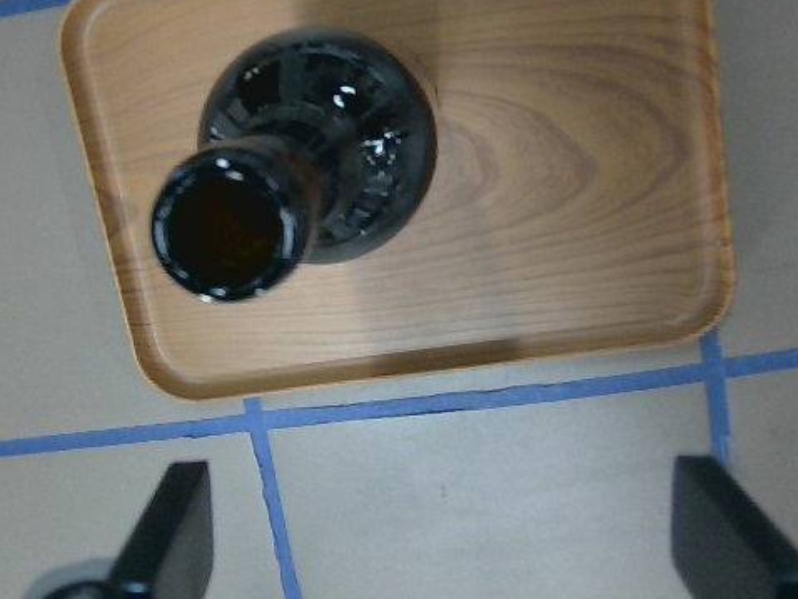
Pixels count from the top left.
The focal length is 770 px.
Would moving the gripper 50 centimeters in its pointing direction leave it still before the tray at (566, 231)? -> no
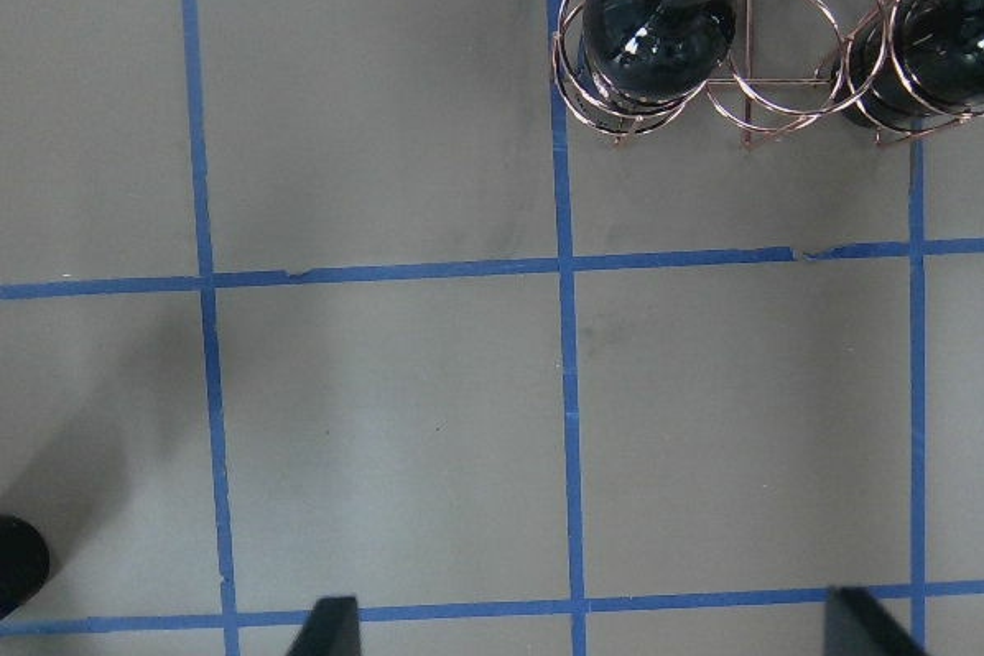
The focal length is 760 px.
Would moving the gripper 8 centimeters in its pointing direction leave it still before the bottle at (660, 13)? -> yes
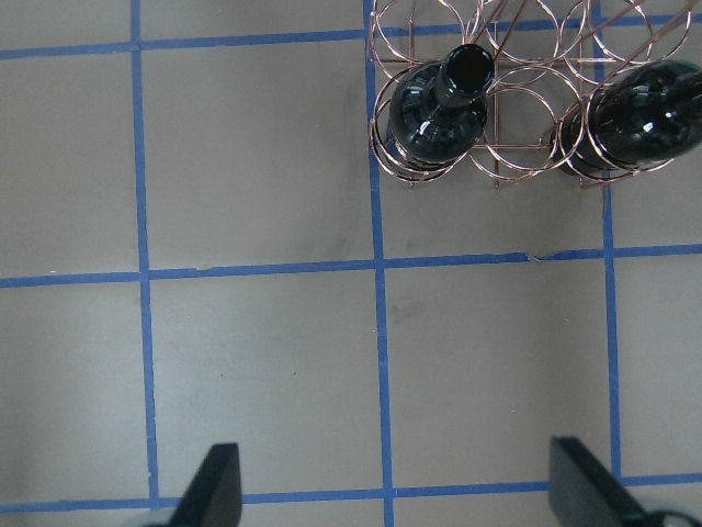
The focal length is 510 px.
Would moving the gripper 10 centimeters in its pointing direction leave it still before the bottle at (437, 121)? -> yes
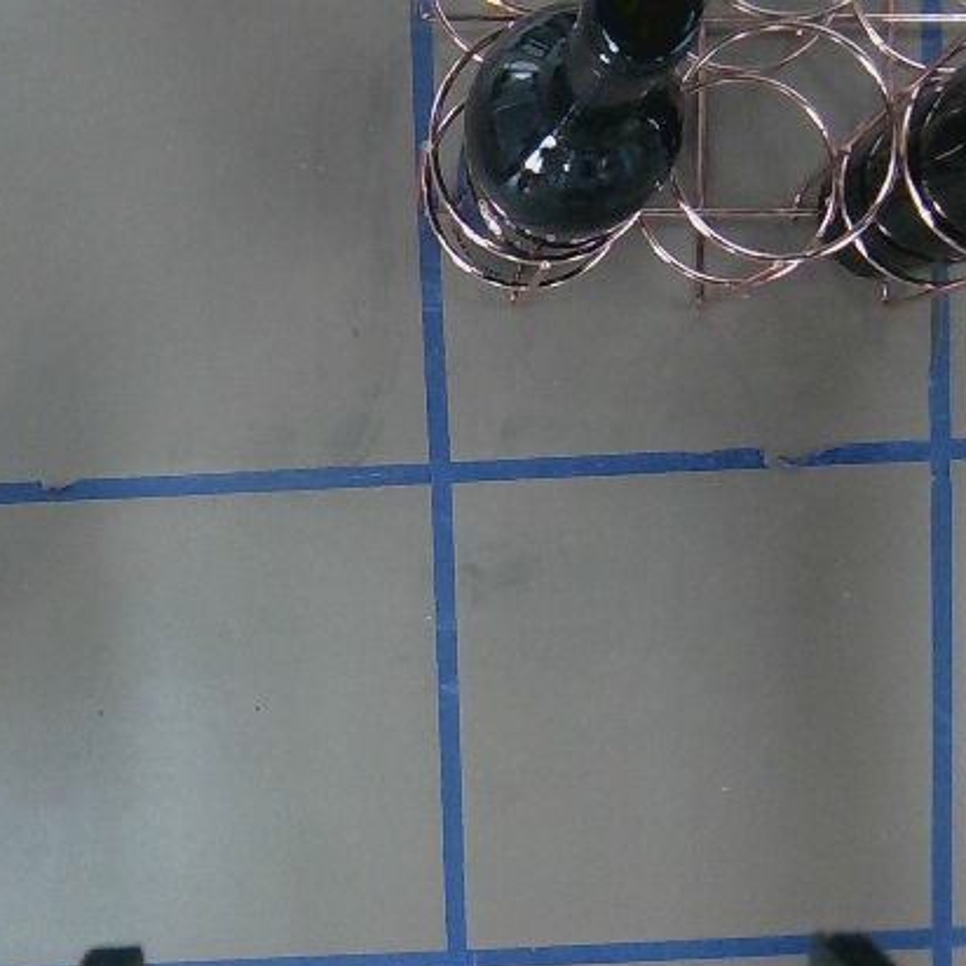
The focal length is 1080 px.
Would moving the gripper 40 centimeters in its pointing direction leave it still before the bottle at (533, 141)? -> no
